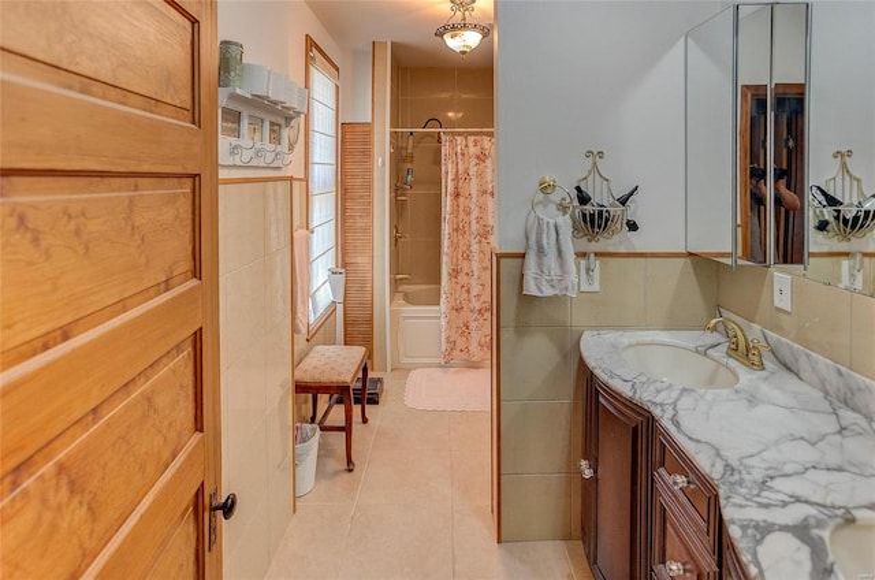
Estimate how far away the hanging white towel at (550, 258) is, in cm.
231.8
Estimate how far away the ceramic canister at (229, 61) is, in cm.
197.3
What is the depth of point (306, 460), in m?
3.053
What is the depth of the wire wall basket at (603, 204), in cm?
239.3
